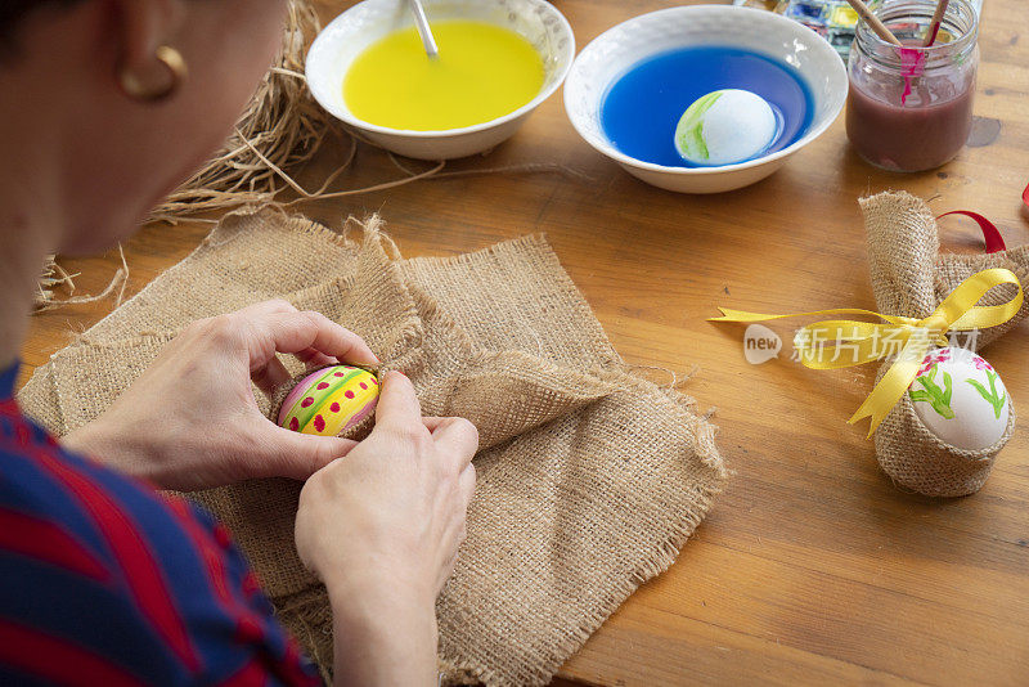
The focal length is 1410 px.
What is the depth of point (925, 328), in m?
0.637
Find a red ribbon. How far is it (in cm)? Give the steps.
Position in the image: (987, 227)
Opposite edges: (940, 215), (1000, 232)
Size in pixels = sqrt((1000 - 940)^2 + (232 - 215)^2) = 62 px
Actual size: about 3.0 cm
Depth = focal length * actual size / size in pixels = 1410 * 3.0 / 62 = 68.2 cm
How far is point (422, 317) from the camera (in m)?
0.693
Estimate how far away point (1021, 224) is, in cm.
70.6
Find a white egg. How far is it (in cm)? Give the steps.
Position in the image: (726, 128)
Opposite edges: (675, 140), (774, 115)
Size in pixels = sqrt((774 - 675)^2 + (140 - 115)^2) = 102 px
Actual size: about 5.2 cm
Depth = focal length * actual size / size in pixels = 1410 * 5.2 / 102 = 71.9 cm
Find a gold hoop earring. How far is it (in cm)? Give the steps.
Position in the image: (165, 91)
Opposite edges: (126, 94), (184, 61)
Size in pixels = sqrt((184 - 126)^2 + (94 - 61)^2) = 67 px
Actual size: about 2.1 cm
Depth = focal length * actual size / size in pixels = 1410 * 2.1 / 67 = 44.2 cm
